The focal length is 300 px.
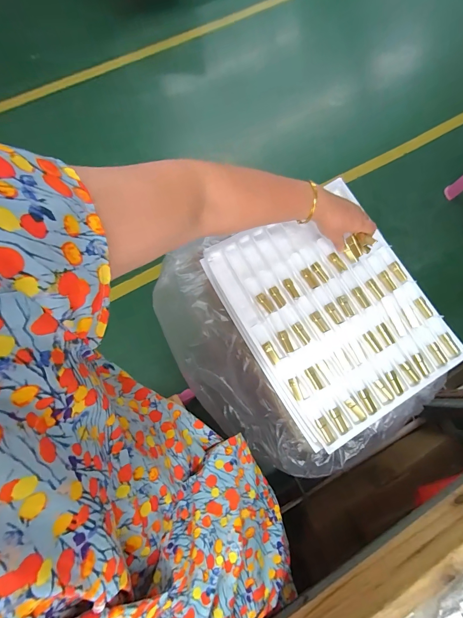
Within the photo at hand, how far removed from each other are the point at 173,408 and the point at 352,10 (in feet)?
6.762

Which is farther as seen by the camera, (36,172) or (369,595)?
(369,595)

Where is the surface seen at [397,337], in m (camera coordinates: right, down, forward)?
(0.294, 0.053, 0.495)

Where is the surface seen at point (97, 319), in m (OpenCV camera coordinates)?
(-0.084, 0.008, 0.207)

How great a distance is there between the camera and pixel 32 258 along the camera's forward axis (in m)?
0.159

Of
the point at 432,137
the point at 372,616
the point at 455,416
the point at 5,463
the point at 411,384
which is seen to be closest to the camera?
the point at 5,463

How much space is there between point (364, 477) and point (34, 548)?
744mm

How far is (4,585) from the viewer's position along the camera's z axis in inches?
5.83

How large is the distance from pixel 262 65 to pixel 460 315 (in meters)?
1.529

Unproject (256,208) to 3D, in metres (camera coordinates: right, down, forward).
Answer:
(0.034, -0.118, 0.368)

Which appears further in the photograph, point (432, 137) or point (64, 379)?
point (432, 137)

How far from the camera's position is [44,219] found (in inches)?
6.70

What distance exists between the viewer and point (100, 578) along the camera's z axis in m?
0.190

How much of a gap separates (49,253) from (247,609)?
0.453 m

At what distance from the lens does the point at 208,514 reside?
1.189 feet

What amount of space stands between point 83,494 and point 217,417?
0.399 metres

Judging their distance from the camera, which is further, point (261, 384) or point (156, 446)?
point (261, 384)

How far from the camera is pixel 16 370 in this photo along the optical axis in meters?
0.164

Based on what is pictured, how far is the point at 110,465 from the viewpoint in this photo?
0.814ft

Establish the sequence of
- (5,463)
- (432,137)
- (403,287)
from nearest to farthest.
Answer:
(5,463) < (403,287) < (432,137)

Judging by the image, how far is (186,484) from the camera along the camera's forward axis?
34.9cm

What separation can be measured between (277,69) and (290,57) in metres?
0.079

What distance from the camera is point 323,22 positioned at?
1.543 m
